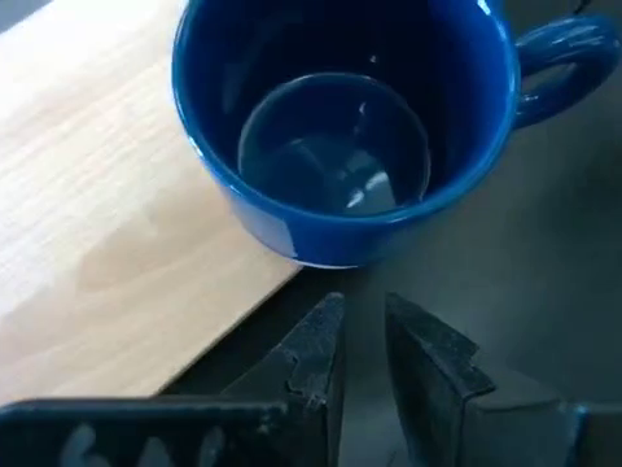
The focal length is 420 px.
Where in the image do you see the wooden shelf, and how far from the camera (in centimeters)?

39,234, 20cm

